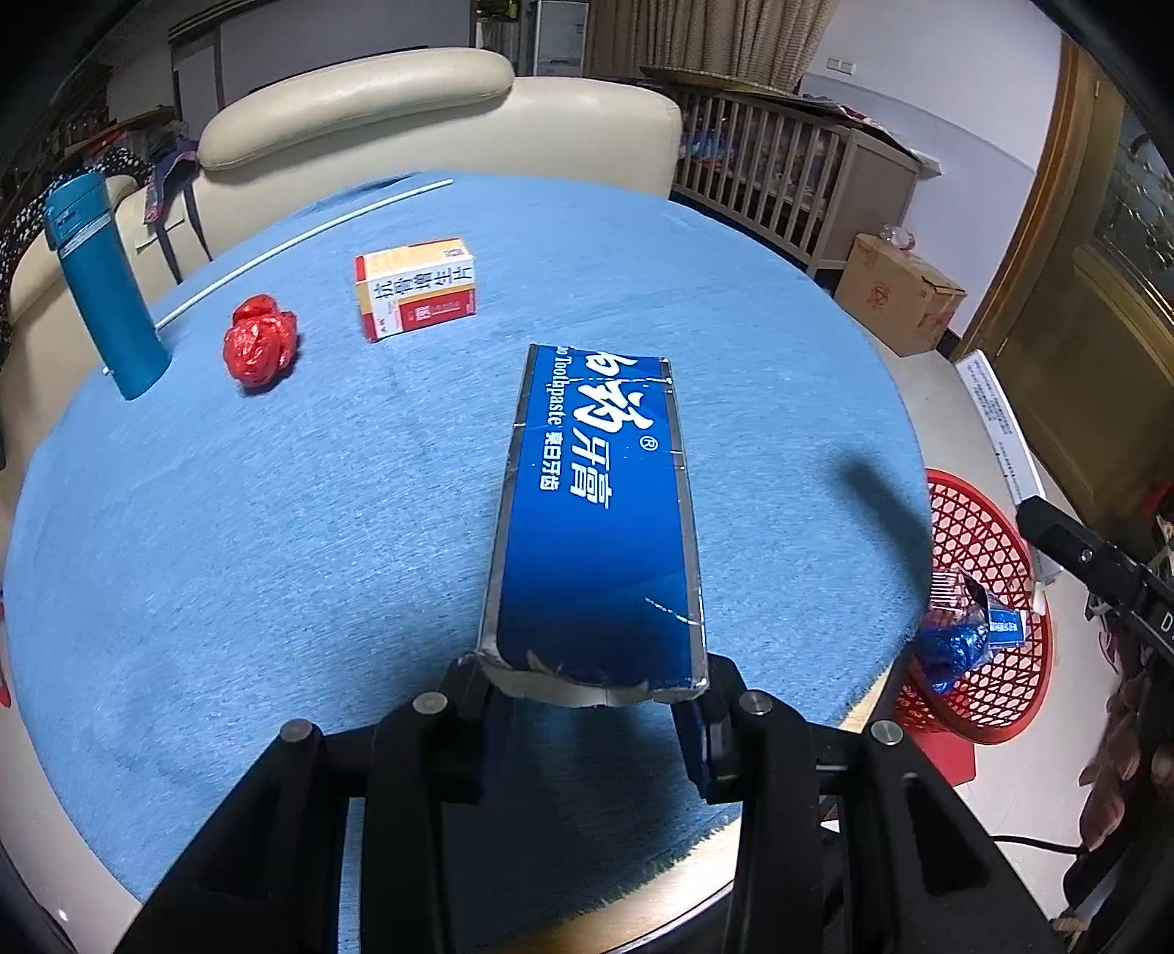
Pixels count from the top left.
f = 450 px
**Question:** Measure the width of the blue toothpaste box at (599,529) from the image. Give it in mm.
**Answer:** 39

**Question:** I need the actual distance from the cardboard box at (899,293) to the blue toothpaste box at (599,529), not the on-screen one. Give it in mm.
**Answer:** 2045

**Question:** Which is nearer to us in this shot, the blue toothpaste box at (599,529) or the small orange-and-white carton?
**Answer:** blue toothpaste box

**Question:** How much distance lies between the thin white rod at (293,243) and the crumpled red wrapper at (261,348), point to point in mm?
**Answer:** 348

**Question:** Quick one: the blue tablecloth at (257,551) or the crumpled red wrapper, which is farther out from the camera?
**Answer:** crumpled red wrapper

